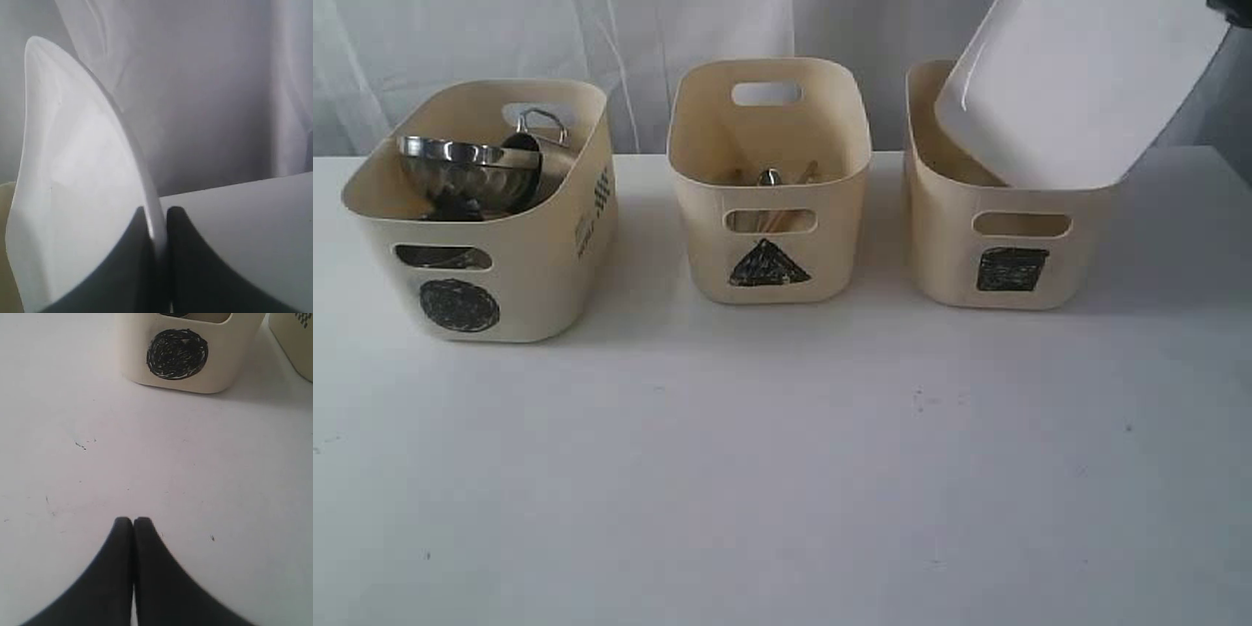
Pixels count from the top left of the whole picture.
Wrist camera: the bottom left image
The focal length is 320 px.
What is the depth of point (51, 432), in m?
0.28
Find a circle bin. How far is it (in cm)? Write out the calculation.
Location: (181, 359)
Endpoints: (118, 353), (245, 353)
Size in pixels = 245 - 118 = 127 px
Physical size ≈ 11.1 cm
Depth = focal length × physical size / size in pixels = 320 × 11.1 / 127 = 28.0 cm
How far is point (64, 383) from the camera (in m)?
0.32
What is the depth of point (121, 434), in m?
0.28
